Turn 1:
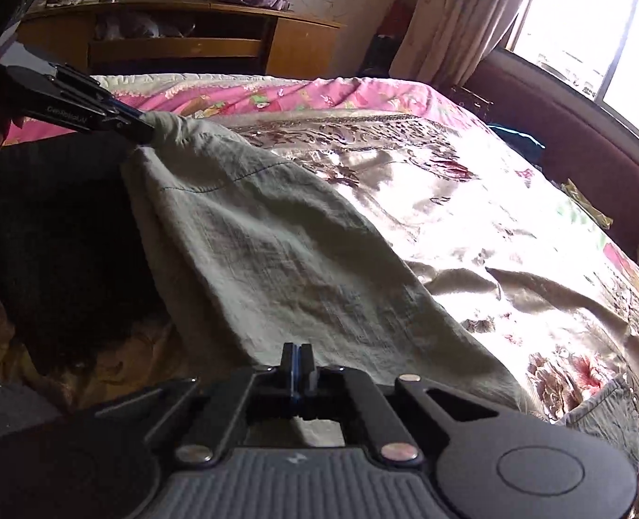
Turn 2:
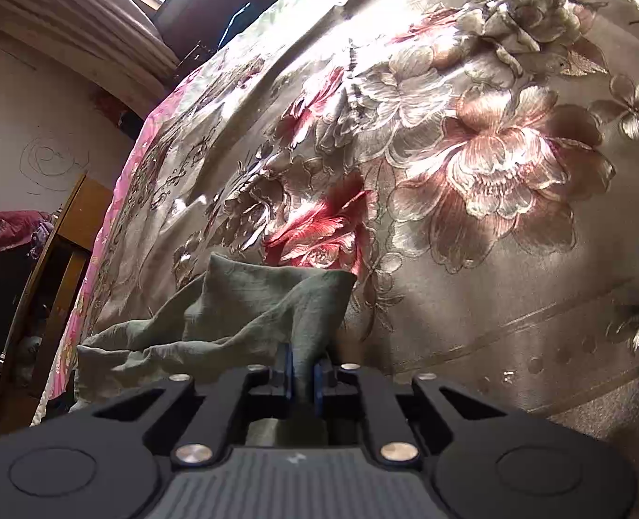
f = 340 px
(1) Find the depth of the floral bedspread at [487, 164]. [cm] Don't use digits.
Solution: fifteen centimetres
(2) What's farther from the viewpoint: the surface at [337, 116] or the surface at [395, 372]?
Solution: the surface at [337, 116]
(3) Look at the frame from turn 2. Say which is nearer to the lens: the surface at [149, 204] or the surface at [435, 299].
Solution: the surface at [435, 299]
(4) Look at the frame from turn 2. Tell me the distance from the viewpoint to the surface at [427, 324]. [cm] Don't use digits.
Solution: fourteen centimetres
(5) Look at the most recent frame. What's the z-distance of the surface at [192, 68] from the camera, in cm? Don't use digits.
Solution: one hundred fifty-nine centimetres
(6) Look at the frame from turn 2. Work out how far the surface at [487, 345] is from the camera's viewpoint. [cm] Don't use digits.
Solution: eleven centimetres
